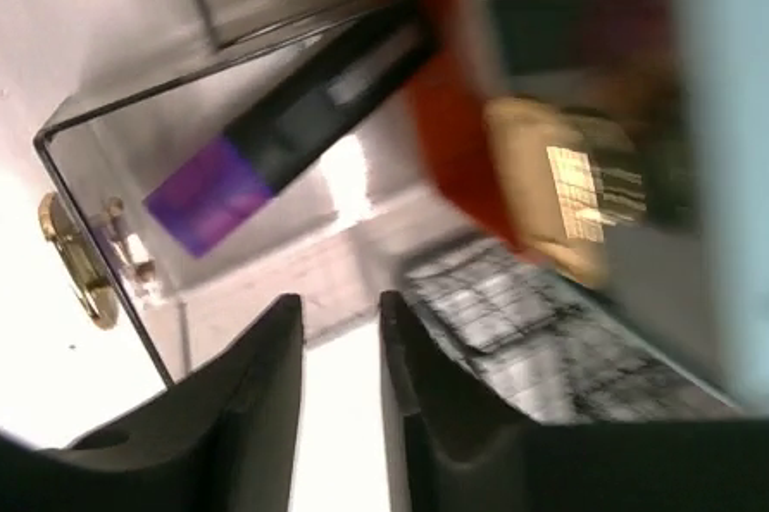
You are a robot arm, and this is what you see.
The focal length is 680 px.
Q: Suppose the picture is mirrored left-to-right. Is the purple cap seen at (214, 192) then to the right or left of the gold knob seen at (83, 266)?
A: Left.
Q: Which way do you tap the purple cap seen at (214, 192), right or left in this view, to close the gap between it and the gold knob?
A: Left.
